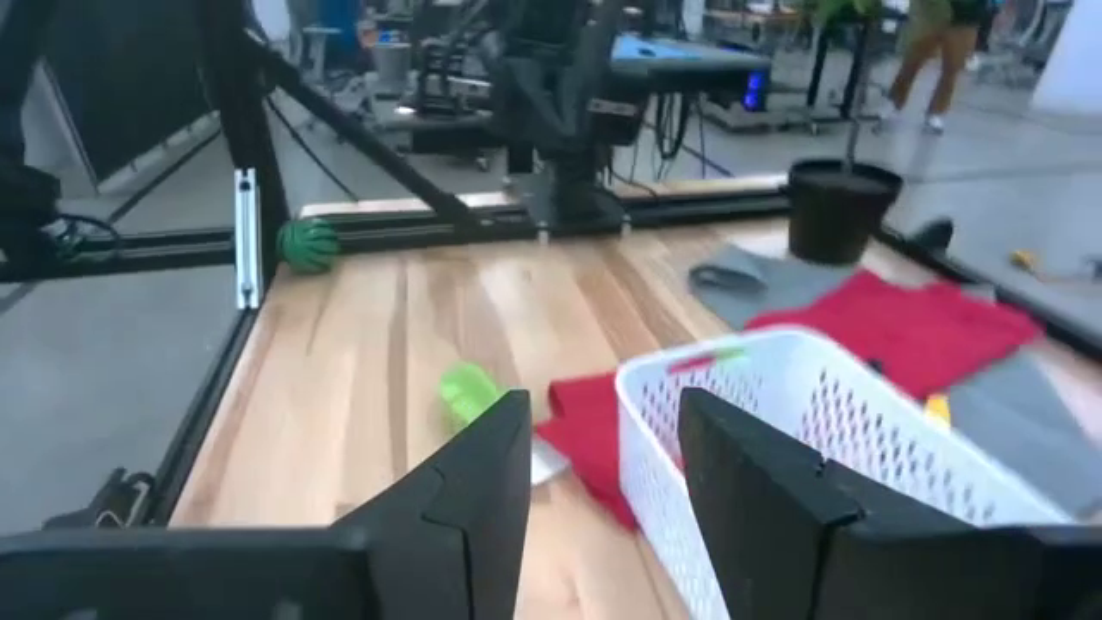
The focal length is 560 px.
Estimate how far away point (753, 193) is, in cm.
79.7
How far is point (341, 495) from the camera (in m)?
0.354
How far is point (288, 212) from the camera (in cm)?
61.6
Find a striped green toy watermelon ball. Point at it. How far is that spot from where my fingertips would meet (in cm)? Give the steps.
Where the fingertips would meet: at (607, 409), depth: about 10.9 cm
Striped green toy watermelon ball: at (307, 235), depth: about 58.7 cm
Ahead = object depth - fingertip depth = 58.7 - 10.9 = 47.8 cm
Right of the fingertips: about -26.8 cm
Down from the fingertips: about -10.1 cm
Distance = sqrt(ahead^2 + right^2 + down^2) = sqrt(47.8^2 + (-26.8)^2 + (-10.1)^2) = 55.7 cm
